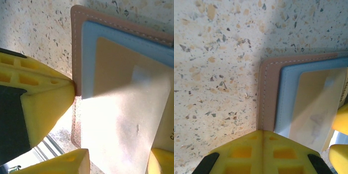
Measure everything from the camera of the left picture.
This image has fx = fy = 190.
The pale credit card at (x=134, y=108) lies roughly 1.0 inches from the fingertips.
